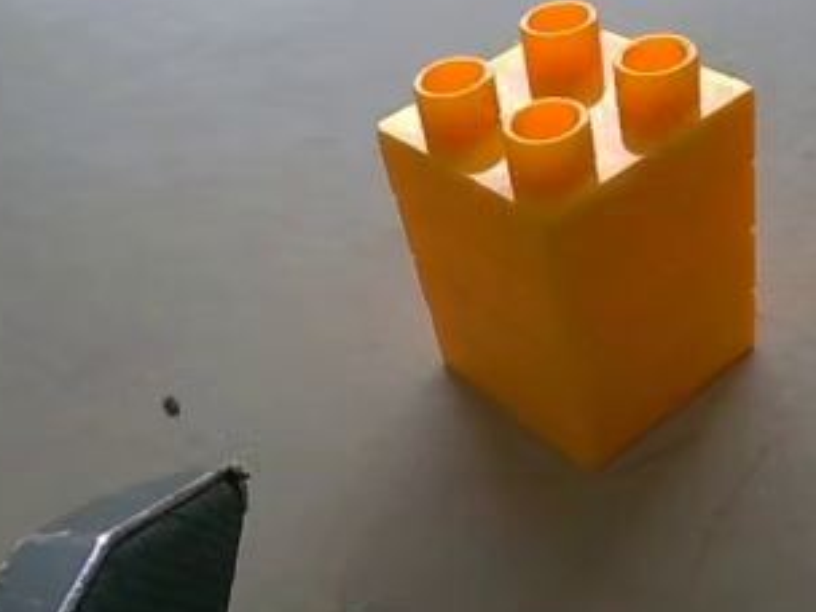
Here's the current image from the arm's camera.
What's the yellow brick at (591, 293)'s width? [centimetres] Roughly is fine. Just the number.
5

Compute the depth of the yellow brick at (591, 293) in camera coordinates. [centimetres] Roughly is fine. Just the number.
13

